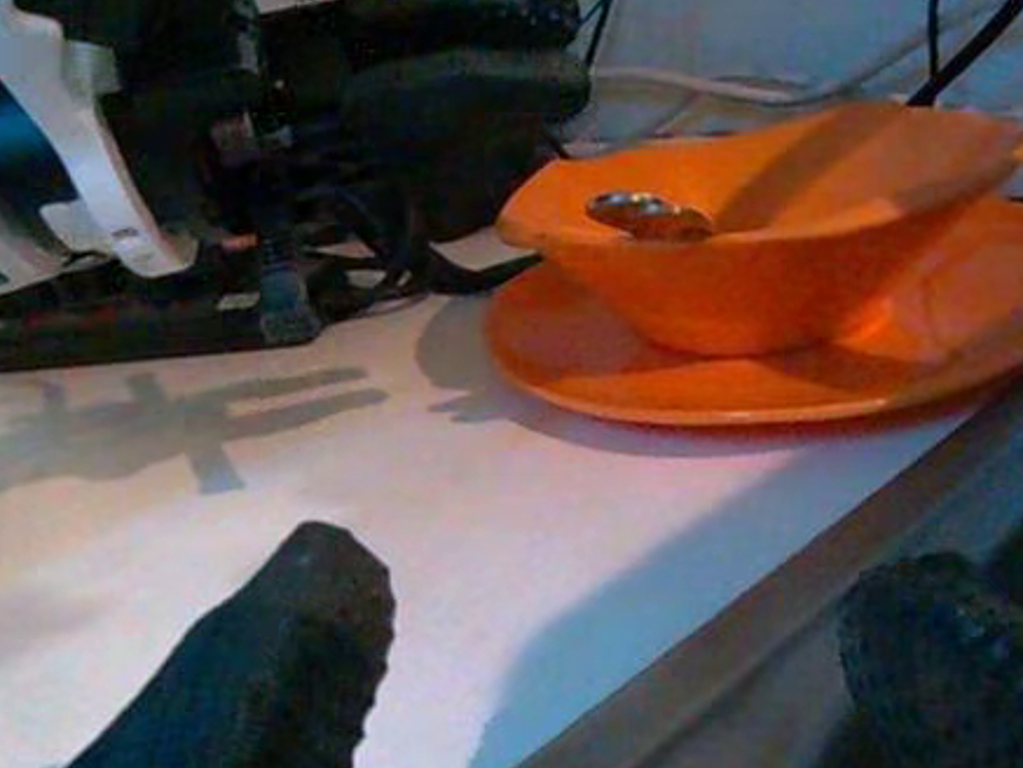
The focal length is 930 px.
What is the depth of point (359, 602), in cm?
9.1
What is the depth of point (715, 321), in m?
0.306
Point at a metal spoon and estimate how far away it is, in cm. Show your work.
Position in the image: (640, 211)
Edge pixels: (588, 211), (707, 220)
Apparent size = √((707 - 588)² + (220 - 211)²) = 119 px
Physical size ≈ 3.1 cm
Depth = focal length · physical size / apparent size = 930 · 3.1 / 119 = 24.2 cm
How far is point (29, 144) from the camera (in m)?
0.223
